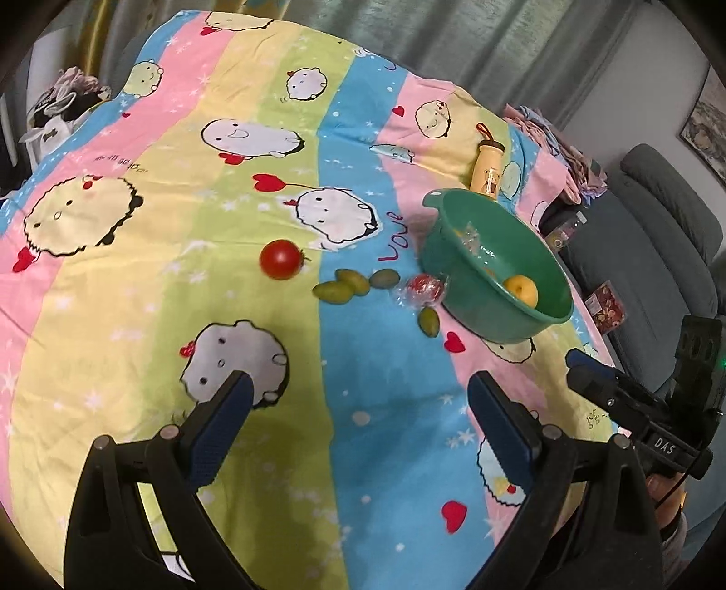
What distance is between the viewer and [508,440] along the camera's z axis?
72 mm

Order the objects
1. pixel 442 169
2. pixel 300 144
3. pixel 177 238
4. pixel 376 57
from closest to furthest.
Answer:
pixel 177 238 → pixel 300 144 → pixel 376 57 → pixel 442 169

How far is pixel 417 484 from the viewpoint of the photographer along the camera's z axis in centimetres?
15.4

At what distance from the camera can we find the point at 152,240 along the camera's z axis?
0.185 meters

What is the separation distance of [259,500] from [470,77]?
1.328 m

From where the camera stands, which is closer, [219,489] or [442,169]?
[219,489]

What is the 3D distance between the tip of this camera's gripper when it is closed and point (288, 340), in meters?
0.083

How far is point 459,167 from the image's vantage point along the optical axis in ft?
1.946

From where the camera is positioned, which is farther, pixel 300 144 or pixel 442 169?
pixel 442 169

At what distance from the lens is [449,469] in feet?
0.552

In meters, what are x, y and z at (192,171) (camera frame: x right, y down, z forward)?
(-0.200, -0.147, 0.256)

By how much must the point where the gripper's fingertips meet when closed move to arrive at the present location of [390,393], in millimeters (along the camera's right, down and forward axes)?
(20, 36, 65)

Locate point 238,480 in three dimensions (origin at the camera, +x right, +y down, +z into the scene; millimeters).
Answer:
(-70, 102, 118)

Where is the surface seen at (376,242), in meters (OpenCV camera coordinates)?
(0.014, -0.060, 0.305)

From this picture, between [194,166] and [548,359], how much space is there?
511mm

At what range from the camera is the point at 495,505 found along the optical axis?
0.157m

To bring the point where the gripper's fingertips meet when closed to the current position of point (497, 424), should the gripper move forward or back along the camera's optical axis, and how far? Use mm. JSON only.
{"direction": "back", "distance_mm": 49}

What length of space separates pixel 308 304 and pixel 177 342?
10.7 centimetres

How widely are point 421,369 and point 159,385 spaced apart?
0.196 meters

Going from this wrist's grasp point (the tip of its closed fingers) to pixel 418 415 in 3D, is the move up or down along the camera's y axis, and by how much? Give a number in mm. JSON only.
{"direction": "down", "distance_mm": 53}

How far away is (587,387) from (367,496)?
161 mm

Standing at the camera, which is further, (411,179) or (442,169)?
(442,169)

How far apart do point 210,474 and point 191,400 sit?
88 millimetres

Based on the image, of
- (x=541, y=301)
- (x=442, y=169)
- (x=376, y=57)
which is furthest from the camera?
(x=442, y=169)

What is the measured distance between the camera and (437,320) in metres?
0.249

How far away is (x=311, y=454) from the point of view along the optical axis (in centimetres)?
14.6

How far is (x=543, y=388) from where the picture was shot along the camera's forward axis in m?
0.265
